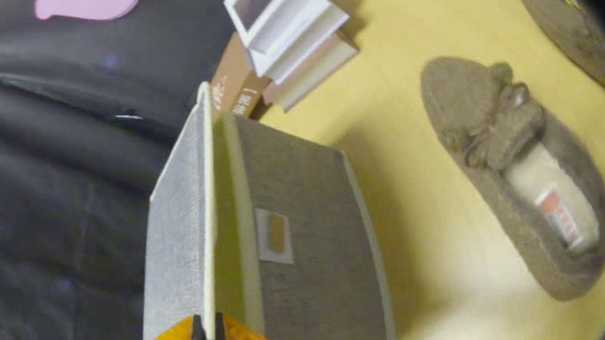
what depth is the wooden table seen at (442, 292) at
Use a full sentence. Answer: Seen from the camera, the wooden table seen at (442, 292) lies at a depth of 23.6 cm.
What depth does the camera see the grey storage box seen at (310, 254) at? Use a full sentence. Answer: From the lens, the grey storage box seen at (310, 254) is about 22.3 cm away.
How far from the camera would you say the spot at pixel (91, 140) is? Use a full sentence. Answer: Seen from the camera, the spot at pixel (91, 140) lies at a depth of 80.2 cm.
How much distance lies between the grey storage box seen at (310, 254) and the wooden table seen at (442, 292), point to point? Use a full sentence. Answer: A string stretched from the grey storage box seen at (310, 254) to the wooden table seen at (442, 292) would measure 13.4 cm.
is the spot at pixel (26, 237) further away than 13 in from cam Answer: yes
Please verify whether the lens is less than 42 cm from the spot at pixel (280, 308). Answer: yes
